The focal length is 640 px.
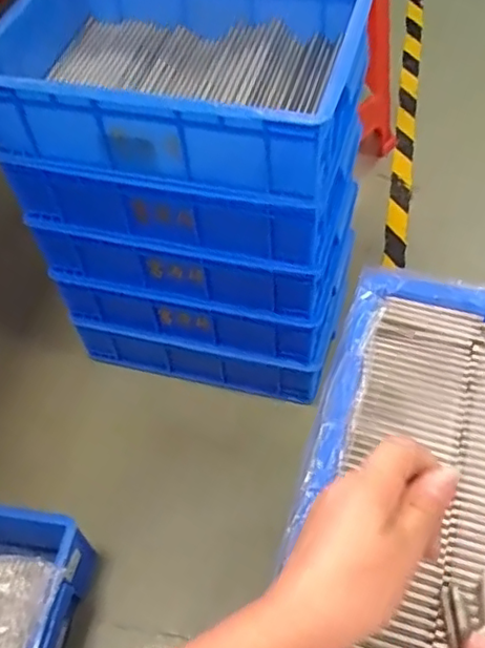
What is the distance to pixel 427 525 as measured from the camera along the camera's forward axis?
12.91 inches

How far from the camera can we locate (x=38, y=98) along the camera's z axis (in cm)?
70.7

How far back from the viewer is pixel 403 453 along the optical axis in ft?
1.115

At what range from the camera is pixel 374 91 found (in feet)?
4.115

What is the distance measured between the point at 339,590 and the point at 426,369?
1.014ft

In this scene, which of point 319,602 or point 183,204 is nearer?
point 319,602

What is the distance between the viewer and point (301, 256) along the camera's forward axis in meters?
0.764

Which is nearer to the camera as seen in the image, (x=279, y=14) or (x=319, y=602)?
(x=319, y=602)

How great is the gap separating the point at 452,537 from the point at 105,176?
0.550 meters

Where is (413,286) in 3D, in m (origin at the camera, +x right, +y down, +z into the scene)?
(0.162, -0.036, 0.608)

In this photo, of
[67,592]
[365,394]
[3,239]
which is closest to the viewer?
[365,394]

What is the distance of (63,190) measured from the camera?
811 mm

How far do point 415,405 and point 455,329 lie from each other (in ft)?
0.317

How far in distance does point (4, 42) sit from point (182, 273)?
337 mm

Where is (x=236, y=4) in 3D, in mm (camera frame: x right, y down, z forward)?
(-7, -419, 866)

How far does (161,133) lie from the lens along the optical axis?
0.685 metres

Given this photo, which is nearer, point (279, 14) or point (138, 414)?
point (279, 14)

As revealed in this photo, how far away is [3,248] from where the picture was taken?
145.6 centimetres

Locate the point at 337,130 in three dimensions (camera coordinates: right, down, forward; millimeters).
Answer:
(101, -205, 692)

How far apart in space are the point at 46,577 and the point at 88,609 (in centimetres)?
14.1

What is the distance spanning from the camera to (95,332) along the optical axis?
1025 mm

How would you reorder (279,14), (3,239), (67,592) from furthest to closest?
(3,239) → (279,14) → (67,592)

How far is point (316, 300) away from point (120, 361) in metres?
0.378
